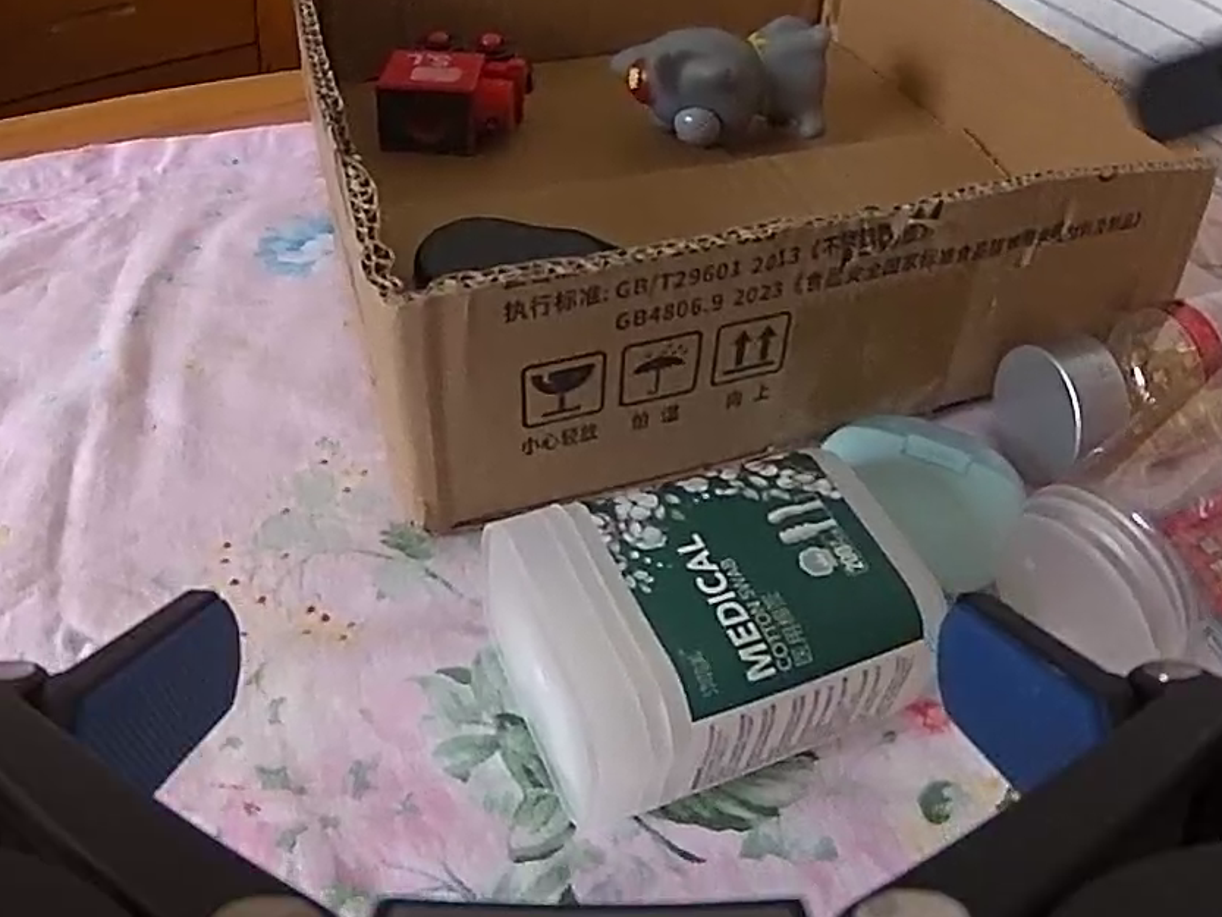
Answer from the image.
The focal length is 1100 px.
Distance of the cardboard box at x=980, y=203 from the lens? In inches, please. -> The cardboard box at x=980, y=203 sits about 10.3 in away.
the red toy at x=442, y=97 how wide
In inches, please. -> The red toy at x=442, y=97: about 2.1 in.
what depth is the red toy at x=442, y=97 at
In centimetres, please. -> Estimated at 37.6 cm.
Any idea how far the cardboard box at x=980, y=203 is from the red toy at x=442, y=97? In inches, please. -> I get 7.7 in.
